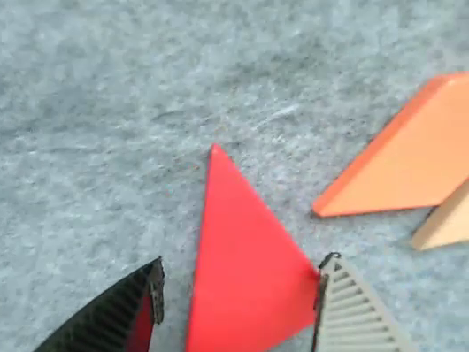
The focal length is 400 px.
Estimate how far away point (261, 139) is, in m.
0.12
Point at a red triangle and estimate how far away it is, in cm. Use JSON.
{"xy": [243, 275], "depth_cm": 12.6}
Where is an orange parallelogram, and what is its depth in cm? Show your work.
Location: (416, 155)
Edges: (380, 132), (448, 196)
Size in the image = sqrt((448 - 380)^2 + (196 - 132)^2) = 93 px
Physical size: about 2.6 cm
Depth = focal length * physical size / size in the image = 400 * 2.6 / 93 = 11.2 cm
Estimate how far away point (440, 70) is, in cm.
10.7
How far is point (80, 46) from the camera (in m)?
0.11
